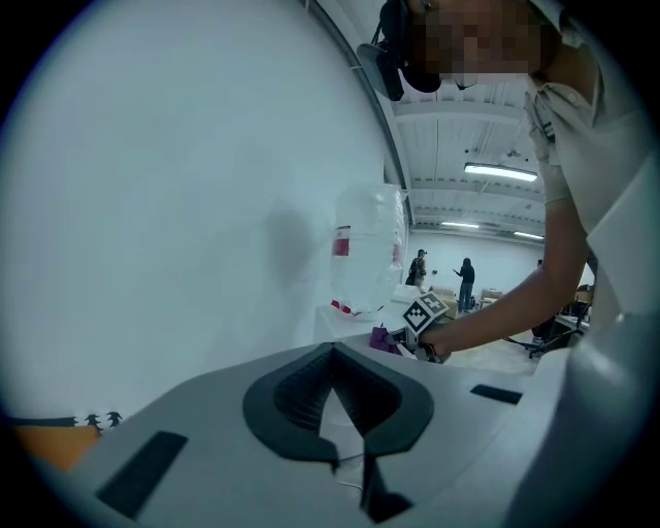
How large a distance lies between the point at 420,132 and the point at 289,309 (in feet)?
8.946

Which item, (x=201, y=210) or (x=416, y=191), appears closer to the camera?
(x=201, y=210)

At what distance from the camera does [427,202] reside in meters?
3.712

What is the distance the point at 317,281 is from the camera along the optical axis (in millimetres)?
759

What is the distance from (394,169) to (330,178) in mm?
2326

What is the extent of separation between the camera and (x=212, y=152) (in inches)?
11.49

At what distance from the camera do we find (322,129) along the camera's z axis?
0.635 meters

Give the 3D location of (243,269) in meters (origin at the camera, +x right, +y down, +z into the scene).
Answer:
(-0.253, 0.016, 0.432)

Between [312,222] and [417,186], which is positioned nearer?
[312,222]

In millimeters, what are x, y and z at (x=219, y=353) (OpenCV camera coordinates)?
(-325, 265, 369)

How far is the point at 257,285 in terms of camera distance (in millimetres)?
479

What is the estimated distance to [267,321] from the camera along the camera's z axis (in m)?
0.526

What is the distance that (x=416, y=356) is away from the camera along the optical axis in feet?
1.038

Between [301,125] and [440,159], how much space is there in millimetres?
2794

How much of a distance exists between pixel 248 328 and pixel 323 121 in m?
0.993

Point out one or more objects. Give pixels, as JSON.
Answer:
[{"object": "plain white wall", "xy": [186, 206]}]

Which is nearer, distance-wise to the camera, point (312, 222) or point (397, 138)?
point (312, 222)

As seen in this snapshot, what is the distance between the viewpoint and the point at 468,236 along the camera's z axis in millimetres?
4145
